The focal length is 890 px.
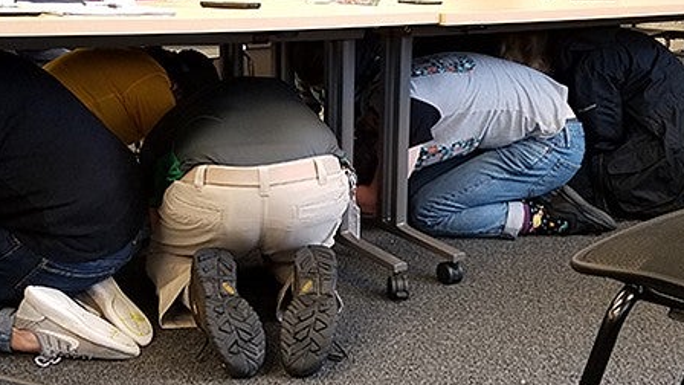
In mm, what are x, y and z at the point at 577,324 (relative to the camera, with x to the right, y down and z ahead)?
(533, 298, 2025)

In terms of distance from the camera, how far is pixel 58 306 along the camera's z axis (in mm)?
1768

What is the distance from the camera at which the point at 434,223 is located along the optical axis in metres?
2.62

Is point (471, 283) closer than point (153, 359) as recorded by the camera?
No

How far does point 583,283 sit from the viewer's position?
7.52 feet

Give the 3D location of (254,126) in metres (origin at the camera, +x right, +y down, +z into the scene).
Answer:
(-0.19, -0.14, 1.89)

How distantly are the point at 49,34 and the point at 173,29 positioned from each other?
234 millimetres

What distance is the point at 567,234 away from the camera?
8.82 ft

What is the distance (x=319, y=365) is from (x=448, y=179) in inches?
39.2

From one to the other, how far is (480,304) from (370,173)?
0.69 meters

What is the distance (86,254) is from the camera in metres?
1.81

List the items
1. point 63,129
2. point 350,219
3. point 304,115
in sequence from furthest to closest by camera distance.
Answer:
point 350,219 > point 304,115 > point 63,129

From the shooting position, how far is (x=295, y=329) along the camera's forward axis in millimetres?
1719

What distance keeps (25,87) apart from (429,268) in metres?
1.17

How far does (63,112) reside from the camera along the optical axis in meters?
1.69

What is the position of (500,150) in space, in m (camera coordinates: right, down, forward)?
(0.46, -0.12, 2.57)

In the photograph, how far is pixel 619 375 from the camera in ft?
5.80

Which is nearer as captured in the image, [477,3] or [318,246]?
[318,246]

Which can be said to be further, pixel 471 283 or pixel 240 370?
pixel 471 283

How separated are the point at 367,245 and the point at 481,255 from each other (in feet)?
1.19

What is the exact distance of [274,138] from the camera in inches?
74.1

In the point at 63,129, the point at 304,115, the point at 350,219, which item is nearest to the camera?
the point at 63,129

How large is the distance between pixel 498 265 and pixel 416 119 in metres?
0.45
